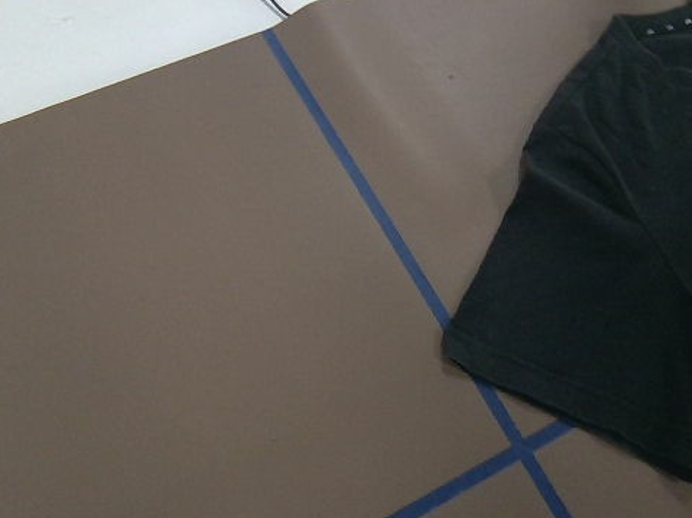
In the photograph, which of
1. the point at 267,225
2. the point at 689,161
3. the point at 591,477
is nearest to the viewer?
the point at 591,477

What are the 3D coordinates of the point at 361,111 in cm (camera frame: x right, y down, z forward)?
(1.3, -12.3, 56.7)

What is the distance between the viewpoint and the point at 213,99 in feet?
1.849

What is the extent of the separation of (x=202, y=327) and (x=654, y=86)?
43.6 cm

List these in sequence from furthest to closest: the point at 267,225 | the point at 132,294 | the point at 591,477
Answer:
the point at 267,225, the point at 132,294, the point at 591,477

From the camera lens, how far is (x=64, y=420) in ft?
1.389

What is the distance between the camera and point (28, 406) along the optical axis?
16.81 inches

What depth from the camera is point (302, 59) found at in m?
0.587

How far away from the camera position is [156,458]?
41.5 cm

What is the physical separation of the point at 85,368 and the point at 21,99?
1.222 feet

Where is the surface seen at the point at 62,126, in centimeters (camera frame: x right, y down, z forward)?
(-22.4, -10.5, 54.0)

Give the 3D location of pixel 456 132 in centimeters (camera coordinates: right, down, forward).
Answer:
(9.2, -10.6, 56.4)

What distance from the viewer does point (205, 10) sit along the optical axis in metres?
0.774

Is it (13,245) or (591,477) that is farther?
(13,245)

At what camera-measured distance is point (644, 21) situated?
24.34 inches

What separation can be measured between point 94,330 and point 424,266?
0.232 metres

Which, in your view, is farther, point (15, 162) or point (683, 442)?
point (15, 162)

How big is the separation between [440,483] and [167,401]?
178mm

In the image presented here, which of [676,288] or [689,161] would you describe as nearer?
[676,288]

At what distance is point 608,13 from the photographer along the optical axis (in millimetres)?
654

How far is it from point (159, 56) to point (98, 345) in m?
0.396

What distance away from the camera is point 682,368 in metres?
0.461

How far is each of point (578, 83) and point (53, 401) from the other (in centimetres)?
47.6
